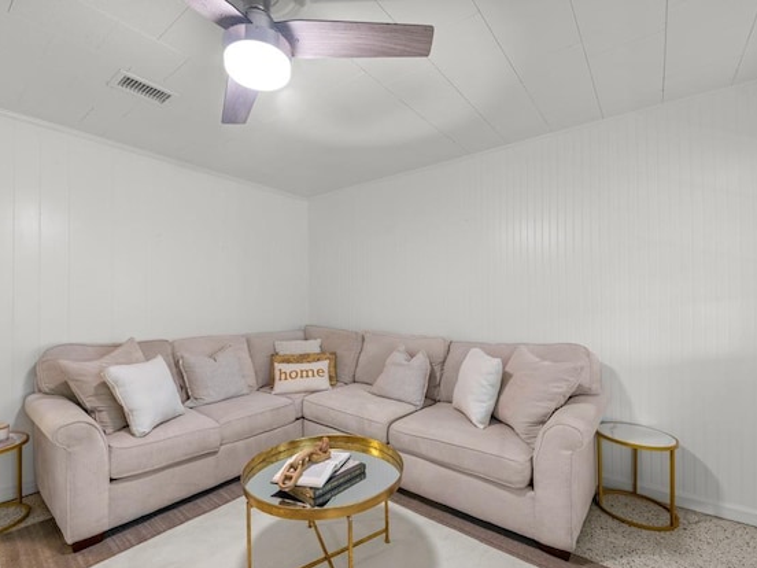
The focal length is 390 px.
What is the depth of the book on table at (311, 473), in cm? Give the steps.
Edges: (271, 479), (348, 461)
Real span ≈ 34.8 cm
Span in pixels = √((348 - 271)² + (479 - 461)²) = 79 px
Depth = focal length · real span / span in pixels = 390 · 34.8 / 79 = 171.8 cm
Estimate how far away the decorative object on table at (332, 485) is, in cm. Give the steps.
Edges: (280, 498), (364, 463)
Real span ≈ 39.2 cm
Span in pixels = √((364 - 280)² + (498 - 463)²) = 91 px
Depth = focal length · real span / span in pixels = 390 · 39.2 / 91 = 168.0 cm
